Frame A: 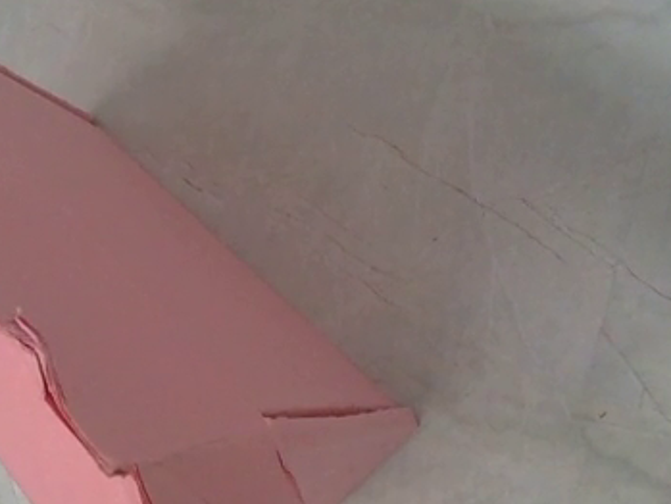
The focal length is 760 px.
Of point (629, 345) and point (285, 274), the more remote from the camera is point (285, 274).
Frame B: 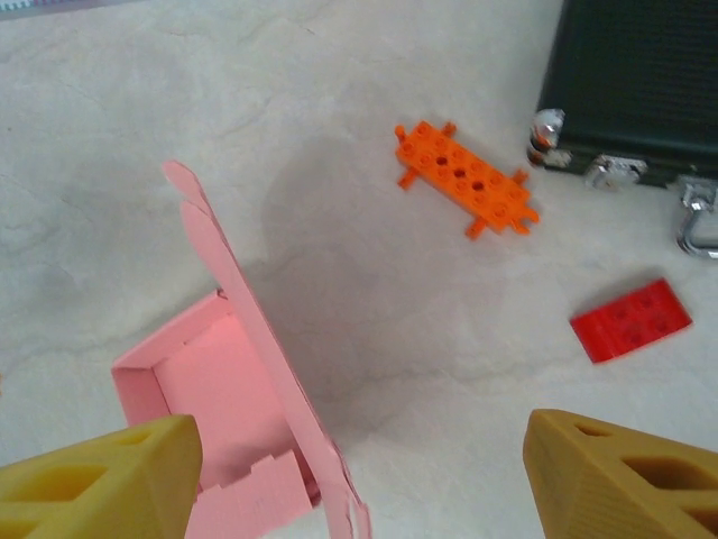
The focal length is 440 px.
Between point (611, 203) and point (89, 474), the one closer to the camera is point (89, 474).
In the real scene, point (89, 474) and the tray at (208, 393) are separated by 297 mm, point to point.
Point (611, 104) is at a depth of 243 mm.
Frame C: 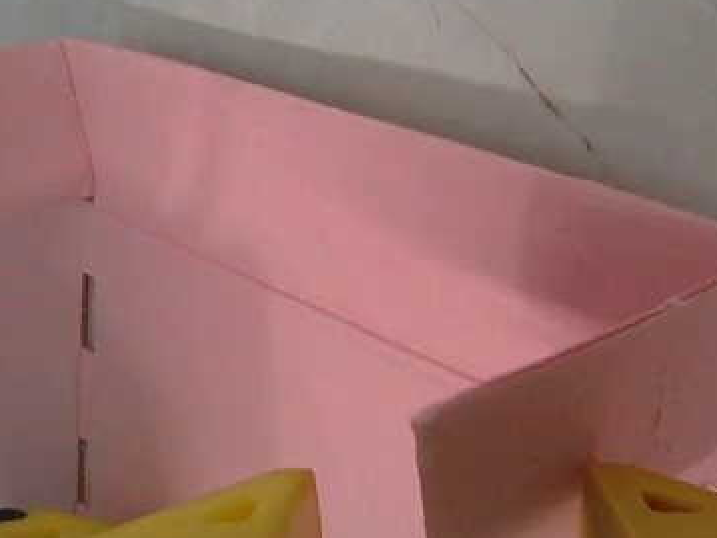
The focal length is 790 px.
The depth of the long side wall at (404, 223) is 129 mm.
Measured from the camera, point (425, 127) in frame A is 226 mm away.
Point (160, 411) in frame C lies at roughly 186 mm from the camera.
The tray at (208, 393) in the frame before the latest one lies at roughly 350 mm from the camera.
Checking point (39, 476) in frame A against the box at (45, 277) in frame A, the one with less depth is the box at (45, 277) in frame A.
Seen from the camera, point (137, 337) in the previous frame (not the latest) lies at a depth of 378 mm.
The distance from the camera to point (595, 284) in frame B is 291 mm.
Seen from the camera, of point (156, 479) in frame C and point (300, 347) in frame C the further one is point (156, 479) in frame C.
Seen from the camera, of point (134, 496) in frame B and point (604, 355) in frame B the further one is point (604, 355) in frame B.
